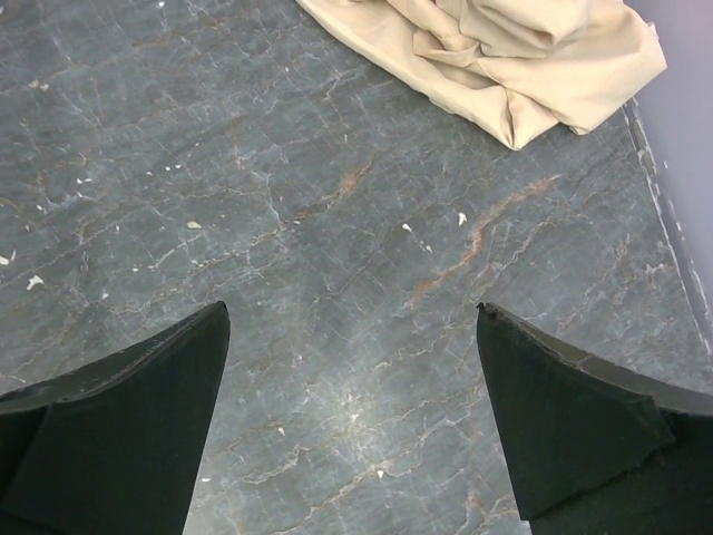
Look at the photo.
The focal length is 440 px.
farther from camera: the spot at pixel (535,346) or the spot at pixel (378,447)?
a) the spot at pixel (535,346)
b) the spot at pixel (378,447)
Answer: b)
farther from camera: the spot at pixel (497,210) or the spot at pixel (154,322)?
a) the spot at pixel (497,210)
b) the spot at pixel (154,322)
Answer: a)
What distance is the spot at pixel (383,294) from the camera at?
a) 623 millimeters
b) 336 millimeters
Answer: b)
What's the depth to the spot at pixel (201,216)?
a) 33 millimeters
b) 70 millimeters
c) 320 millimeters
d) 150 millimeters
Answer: c)
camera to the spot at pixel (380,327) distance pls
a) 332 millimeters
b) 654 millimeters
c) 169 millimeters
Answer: a)
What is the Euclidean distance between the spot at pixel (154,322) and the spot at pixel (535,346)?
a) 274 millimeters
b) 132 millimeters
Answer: a)
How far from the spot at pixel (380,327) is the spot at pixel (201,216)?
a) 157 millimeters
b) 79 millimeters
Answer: a)
